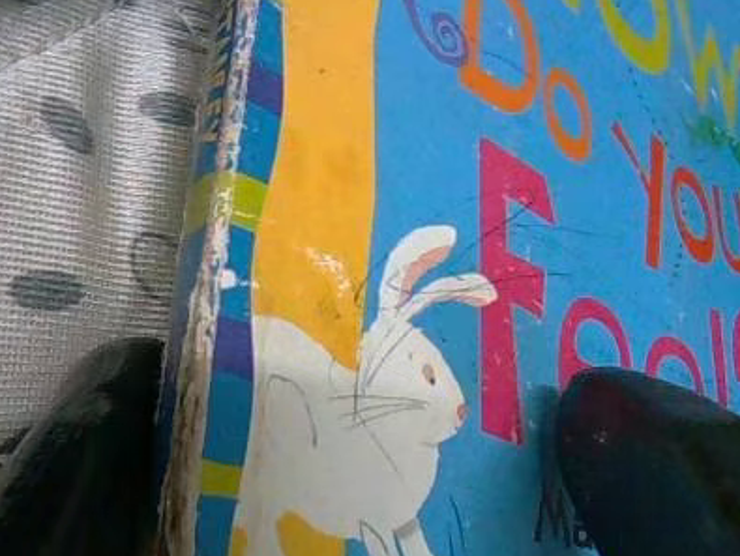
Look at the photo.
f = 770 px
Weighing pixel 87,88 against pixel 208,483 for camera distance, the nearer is pixel 208,483.
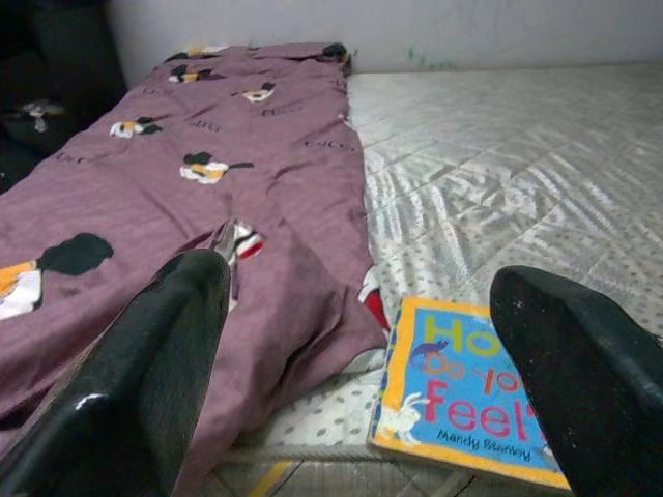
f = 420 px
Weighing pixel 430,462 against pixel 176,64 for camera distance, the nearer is pixel 430,462.
